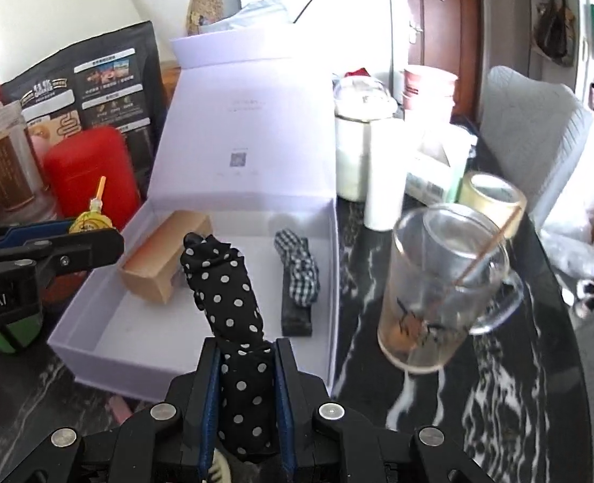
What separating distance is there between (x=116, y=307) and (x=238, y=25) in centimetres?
53.4

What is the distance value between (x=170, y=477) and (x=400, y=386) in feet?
0.725

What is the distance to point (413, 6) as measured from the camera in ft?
8.978

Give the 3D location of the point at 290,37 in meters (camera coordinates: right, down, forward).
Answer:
(0.001, -0.278, 0.389)

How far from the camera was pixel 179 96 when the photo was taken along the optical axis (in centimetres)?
41.2

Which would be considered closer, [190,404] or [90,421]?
[190,404]

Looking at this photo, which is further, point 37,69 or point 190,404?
point 37,69

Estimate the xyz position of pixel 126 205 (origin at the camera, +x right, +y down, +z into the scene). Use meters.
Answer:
(-0.192, -0.044, 0.337)

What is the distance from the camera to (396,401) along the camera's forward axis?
227 mm

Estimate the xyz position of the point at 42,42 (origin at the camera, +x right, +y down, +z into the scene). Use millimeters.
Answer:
(-384, -332, 336)

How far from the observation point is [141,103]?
0.369 metres

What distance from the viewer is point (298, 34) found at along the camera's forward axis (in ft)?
1.262

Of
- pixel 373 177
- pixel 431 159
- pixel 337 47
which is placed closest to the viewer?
pixel 373 177

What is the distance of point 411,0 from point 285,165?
12.005ft

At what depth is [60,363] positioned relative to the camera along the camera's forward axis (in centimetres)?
24.1

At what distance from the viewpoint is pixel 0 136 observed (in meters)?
0.198

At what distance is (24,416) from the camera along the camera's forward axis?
0.189 m

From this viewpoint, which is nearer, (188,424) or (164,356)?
(188,424)

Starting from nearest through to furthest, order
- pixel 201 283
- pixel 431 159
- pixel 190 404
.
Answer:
1. pixel 190 404
2. pixel 201 283
3. pixel 431 159

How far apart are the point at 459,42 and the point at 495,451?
3892 mm

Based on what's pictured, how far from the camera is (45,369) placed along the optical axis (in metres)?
0.233

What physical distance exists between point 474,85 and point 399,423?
3.932 metres

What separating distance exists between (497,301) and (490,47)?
11.616 ft
